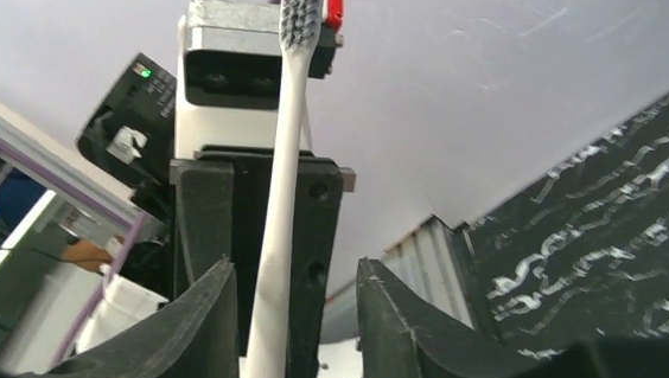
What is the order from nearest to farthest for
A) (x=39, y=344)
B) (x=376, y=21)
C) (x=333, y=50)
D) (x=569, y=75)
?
(x=333, y=50), (x=376, y=21), (x=569, y=75), (x=39, y=344)

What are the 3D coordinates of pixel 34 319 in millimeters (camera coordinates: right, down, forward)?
(-1397, 608, 2291)

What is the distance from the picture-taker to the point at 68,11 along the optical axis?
1.920ft

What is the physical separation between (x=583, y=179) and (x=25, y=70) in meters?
0.693

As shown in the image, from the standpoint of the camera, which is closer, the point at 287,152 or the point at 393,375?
the point at 393,375

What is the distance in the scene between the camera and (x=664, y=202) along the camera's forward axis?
1.723 ft

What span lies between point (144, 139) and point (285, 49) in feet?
0.389

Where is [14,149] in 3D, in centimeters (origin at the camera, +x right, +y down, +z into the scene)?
(-40.8, -5.0, 63.1)

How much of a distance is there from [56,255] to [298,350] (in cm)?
85.2

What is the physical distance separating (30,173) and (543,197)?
65.7 cm

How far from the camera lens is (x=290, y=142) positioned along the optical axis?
0.568 feet

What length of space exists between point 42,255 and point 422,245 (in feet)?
2.133

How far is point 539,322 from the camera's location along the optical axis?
54.1 centimetres

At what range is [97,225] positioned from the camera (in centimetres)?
86.0

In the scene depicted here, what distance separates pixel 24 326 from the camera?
2243mm

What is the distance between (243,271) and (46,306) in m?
2.596

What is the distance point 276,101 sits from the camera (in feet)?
0.690

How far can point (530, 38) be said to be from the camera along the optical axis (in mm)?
624

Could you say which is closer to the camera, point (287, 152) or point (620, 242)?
point (287, 152)

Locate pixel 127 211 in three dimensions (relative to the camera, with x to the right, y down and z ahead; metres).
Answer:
(-0.287, 0.031, 0.695)

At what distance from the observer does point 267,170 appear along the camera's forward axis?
0.209 meters

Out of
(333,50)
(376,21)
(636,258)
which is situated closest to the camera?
(333,50)

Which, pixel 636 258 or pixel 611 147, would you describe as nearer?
pixel 636 258
